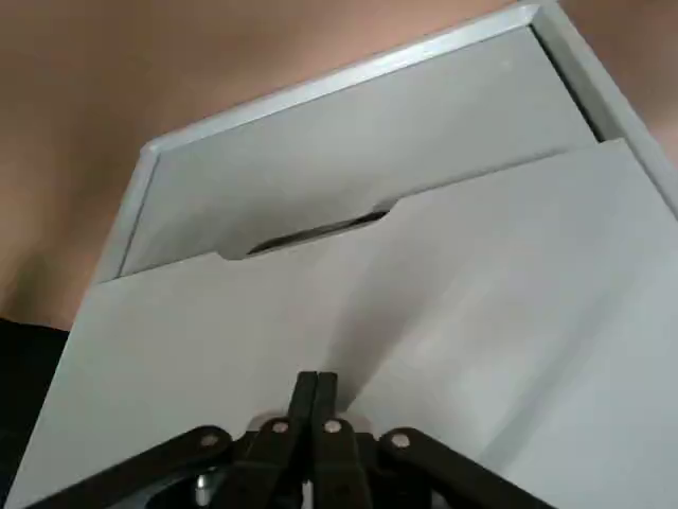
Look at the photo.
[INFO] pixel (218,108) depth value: 0.35 m
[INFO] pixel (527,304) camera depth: 0.16 m
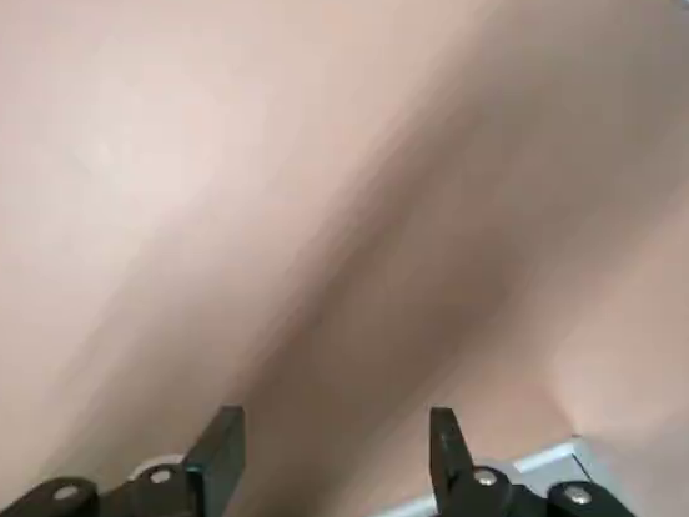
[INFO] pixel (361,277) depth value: 0.51 m
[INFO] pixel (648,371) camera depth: 0.56 m
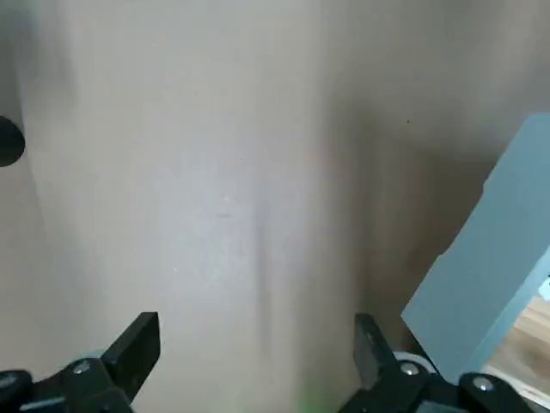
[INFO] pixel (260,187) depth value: 0.61 m
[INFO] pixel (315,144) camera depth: 0.59 m
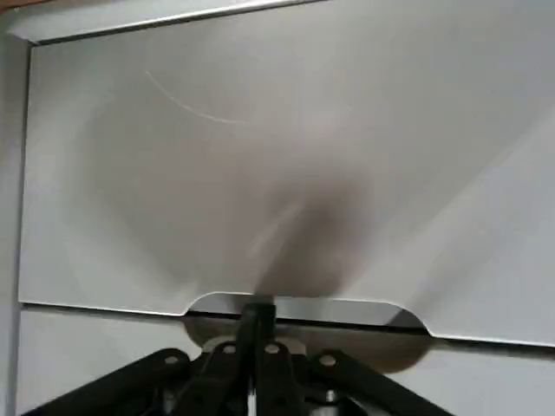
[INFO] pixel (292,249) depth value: 0.15 m
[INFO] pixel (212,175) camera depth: 0.16 m
